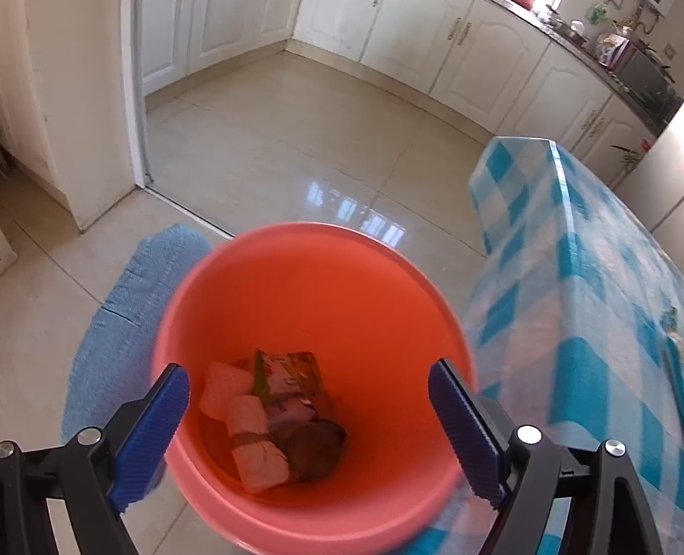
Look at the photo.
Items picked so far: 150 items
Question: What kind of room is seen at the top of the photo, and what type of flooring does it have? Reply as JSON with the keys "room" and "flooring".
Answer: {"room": "kitchen", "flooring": "tiles"}

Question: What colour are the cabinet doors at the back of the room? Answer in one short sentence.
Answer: The cabinet doors are white.

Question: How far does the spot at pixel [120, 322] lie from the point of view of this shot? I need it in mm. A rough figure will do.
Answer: Around 189 millimeters

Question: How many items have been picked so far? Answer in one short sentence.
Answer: So far, 150 items have been picked.

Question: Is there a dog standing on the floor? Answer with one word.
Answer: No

